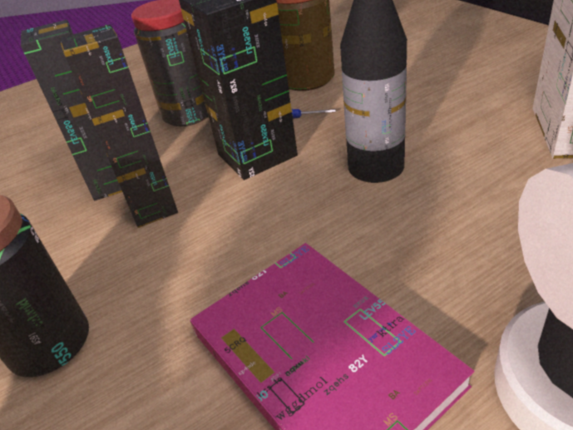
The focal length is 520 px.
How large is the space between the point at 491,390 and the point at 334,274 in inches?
5.53

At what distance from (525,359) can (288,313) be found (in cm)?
16.5

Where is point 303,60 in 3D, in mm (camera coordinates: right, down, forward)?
(23, -200, 673)

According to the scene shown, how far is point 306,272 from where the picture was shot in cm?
43.0

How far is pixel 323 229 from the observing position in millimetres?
496

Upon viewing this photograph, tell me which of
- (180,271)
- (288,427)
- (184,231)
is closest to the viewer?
(288,427)

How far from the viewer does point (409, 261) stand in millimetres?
452

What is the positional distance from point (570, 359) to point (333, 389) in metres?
0.14

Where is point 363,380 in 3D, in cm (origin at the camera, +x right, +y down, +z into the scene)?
(5.2, 11.0, 35.0)

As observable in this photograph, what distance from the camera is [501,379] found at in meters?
0.34

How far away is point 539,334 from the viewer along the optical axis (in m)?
0.34

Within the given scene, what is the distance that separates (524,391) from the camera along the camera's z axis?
1.033 feet

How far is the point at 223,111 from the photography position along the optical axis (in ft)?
1.74

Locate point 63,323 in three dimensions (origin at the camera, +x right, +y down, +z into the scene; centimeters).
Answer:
(-16.8, 8.2, 39.6)

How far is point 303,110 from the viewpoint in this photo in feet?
2.20

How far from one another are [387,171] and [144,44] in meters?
0.32

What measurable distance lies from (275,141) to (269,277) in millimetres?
187

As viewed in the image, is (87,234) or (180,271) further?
(87,234)

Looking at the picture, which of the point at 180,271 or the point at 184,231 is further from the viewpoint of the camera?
the point at 184,231

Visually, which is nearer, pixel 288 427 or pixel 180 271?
pixel 288 427

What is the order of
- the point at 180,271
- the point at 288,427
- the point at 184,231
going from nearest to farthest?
1. the point at 288,427
2. the point at 180,271
3. the point at 184,231

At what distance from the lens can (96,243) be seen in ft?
1.72

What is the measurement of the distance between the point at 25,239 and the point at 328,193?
288mm
